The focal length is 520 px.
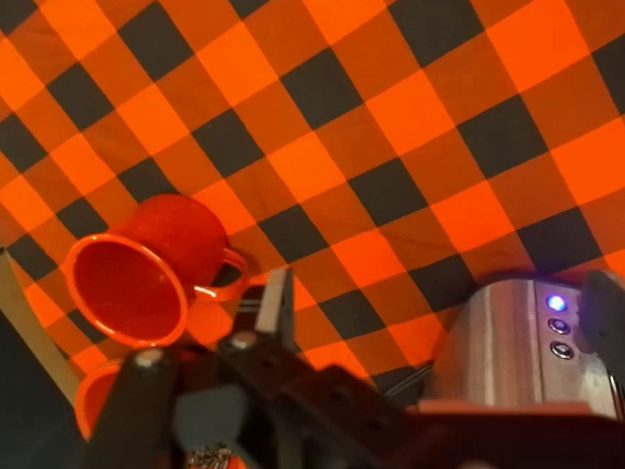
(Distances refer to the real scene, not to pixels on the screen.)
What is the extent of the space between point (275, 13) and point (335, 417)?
279 millimetres

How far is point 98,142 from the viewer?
39.9cm

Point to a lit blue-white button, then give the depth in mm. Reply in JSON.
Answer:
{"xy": [556, 303], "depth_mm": 293}

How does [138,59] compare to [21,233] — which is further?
[21,233]

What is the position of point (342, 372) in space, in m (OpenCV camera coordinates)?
(0.006, 0.026, 0.099)

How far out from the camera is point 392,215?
353mm

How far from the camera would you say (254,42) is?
32.5 cm

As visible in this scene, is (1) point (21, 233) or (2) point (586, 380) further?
(1) point (21, 233)

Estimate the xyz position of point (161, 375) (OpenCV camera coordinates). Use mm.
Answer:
(-29, 28, 104)

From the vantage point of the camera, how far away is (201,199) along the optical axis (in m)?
0.40

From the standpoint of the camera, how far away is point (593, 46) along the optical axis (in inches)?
10.59

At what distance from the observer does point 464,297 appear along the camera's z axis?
366 millimetres

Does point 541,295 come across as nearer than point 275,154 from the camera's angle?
Yes

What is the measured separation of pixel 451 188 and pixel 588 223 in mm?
85

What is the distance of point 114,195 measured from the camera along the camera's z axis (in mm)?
421

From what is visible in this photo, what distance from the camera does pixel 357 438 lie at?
0.268ft

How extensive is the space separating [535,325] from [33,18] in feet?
1.23

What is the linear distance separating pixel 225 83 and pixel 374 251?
6.00 inches
